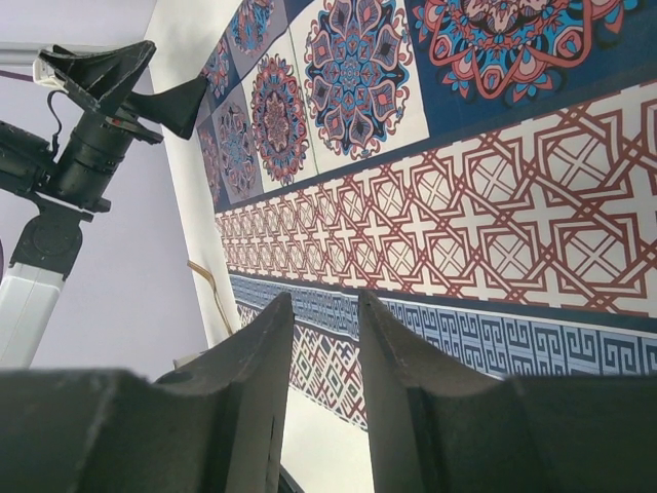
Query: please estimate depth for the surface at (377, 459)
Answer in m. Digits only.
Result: 0.088
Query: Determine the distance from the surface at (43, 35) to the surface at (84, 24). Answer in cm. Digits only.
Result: 7.9
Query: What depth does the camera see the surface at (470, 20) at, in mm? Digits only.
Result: 177
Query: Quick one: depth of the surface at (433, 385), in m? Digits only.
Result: 0.068
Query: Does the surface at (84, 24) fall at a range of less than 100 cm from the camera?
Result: Yep.
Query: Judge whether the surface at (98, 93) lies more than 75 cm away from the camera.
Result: Nope.
